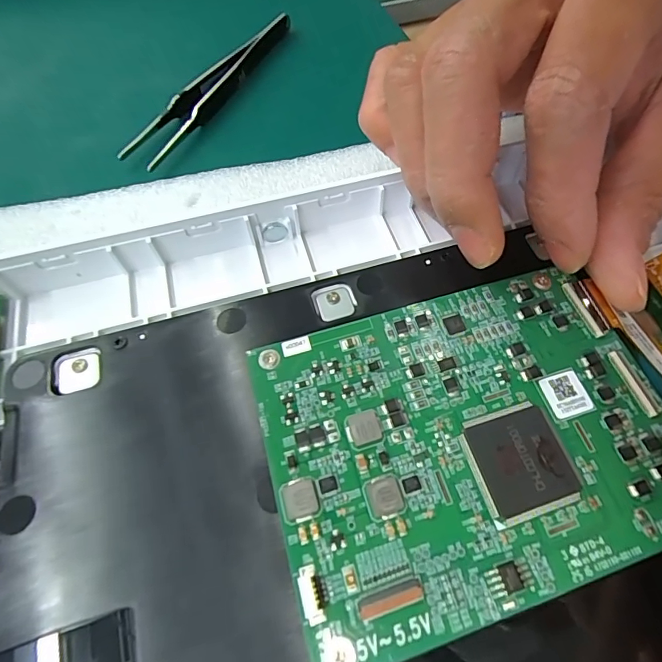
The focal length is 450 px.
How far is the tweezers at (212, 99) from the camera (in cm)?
20.3
